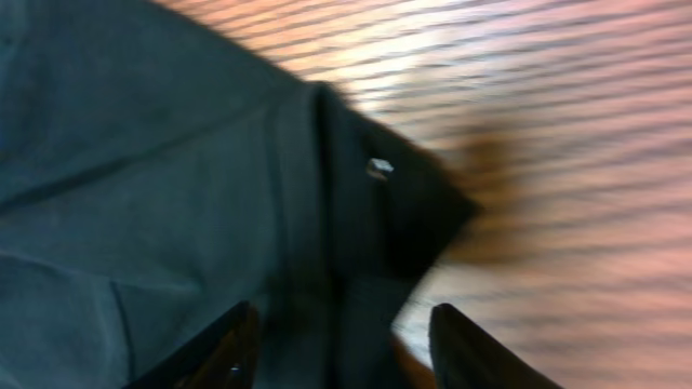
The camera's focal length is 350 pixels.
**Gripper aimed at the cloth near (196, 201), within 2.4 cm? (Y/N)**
N.

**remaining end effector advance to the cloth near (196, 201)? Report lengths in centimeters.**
5 cm.

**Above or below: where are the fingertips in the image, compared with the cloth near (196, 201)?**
Below.

